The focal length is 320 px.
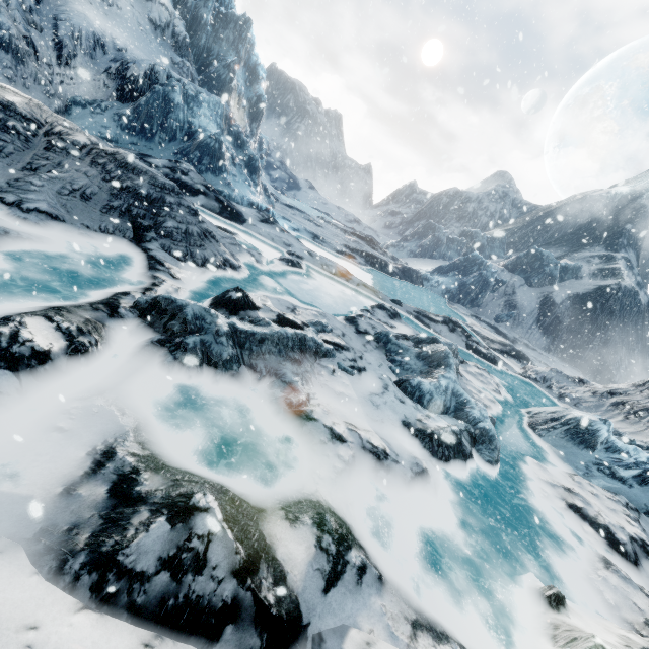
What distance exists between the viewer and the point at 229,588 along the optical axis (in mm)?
2619

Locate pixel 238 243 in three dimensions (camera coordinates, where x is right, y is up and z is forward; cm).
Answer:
(-329, 310, 1246)

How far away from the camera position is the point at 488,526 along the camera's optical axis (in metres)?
5.83

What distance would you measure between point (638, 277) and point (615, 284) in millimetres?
8719

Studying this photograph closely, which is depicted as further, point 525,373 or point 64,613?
point 525,373

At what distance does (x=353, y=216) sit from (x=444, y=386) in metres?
69.6

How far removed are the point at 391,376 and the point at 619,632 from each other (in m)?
5.65

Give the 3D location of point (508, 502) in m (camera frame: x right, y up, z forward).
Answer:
(3.89, -3.76, 6.86)

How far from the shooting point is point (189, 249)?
8.95 metres

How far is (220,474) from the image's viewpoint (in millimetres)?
4059

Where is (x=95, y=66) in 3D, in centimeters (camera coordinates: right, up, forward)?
(-1339, 1511, 1900)

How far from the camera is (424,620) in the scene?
3.45m

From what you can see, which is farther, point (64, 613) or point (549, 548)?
point (549, 548)

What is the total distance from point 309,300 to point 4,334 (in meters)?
9.02

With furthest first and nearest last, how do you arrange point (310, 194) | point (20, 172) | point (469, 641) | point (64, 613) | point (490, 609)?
point (310, 194) > point (20, 172) > point (490, 609) > point (469, 641) > point (64, 613)

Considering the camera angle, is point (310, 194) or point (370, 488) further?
point (310, 194)

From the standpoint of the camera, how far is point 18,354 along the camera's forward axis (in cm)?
363

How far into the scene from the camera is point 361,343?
9.75 metres

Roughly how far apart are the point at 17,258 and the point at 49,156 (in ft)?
15.4

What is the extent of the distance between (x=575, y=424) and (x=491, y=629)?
8.62 meters

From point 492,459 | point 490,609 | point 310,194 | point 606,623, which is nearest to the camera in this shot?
point 490,609

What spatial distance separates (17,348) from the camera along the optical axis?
3.65 m

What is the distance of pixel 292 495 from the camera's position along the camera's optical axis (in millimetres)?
4086
